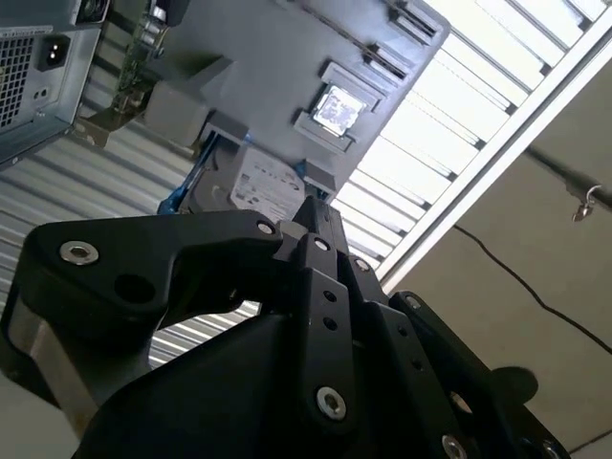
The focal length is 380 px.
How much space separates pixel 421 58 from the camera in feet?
1.032

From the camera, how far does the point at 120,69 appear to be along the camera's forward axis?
32.6 cm

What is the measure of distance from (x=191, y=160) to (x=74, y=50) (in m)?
0.128

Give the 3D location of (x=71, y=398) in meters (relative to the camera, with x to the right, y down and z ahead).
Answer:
(-0.039, 0.029, 0.063)

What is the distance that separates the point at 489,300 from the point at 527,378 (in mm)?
590

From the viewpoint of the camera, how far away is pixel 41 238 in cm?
6.8

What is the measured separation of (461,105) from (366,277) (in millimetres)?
287

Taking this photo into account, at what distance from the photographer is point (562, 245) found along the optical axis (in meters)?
1.382

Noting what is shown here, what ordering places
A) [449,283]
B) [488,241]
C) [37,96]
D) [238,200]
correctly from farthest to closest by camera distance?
[449,283]
[488,241]
[37,96]
[238,200]

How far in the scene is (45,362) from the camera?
68 mm

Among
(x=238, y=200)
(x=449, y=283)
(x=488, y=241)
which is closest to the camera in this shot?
(x=238, y=200)

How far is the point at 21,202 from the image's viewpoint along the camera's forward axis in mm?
392

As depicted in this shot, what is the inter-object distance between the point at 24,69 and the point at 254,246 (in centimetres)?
26.7

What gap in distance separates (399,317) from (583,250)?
1643mm

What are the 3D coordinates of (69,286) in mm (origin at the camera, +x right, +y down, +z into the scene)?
(-40, 10, 63)

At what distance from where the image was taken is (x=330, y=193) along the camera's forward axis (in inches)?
13.41

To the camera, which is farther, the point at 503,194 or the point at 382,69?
the point at 503,194

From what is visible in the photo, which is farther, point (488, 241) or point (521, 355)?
point (521, 355)

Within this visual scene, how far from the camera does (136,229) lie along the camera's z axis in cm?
8.4

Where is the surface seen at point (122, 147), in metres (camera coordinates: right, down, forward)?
(-0.176, -0.078, 0.363)

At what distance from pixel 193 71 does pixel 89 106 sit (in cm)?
10.7

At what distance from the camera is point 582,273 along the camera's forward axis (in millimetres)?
1450

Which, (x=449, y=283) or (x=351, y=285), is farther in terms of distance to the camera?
(x=449, y=283)
